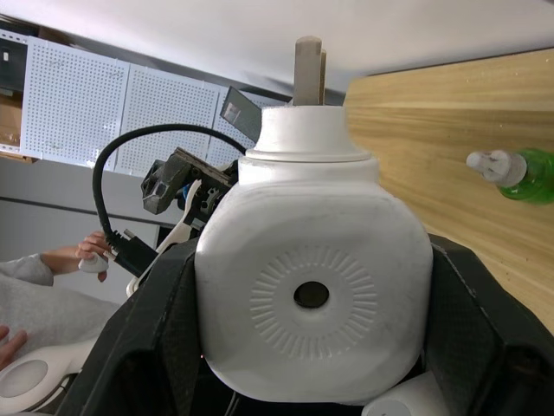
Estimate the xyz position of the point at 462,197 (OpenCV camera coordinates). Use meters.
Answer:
(0.216, -0.011, 0.394)

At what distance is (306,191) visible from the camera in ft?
0.245

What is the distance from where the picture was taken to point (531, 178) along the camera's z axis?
0.835ft

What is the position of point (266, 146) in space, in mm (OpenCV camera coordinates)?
(-3, -15, 84)

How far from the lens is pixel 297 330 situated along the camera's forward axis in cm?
8.0

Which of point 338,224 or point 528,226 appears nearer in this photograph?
point 338,224

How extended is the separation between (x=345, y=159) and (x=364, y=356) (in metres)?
0.047

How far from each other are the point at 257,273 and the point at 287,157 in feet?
0.090

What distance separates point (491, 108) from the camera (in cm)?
37.4

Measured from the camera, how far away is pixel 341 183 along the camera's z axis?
0.078 meters

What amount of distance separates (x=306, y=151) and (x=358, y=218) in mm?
20

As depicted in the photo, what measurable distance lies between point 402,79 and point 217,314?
56.0cm

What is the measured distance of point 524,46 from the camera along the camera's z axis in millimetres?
365

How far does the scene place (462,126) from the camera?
40.9 cm

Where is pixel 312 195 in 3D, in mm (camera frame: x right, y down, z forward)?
(7, -2, 74)

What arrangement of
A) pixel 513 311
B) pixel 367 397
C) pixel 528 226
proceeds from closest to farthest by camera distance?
pixel 513 311 → pixel 367 397 → pixel 528 226

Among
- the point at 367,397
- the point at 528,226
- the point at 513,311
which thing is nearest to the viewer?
the point at 513,311

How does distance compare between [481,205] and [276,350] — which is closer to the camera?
[276,350]

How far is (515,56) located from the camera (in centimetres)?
35.1

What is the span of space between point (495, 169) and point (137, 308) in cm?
25.3

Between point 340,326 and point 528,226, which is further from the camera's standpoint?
point 528,226

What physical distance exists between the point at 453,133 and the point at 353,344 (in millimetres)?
416

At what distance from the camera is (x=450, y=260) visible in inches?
2.90
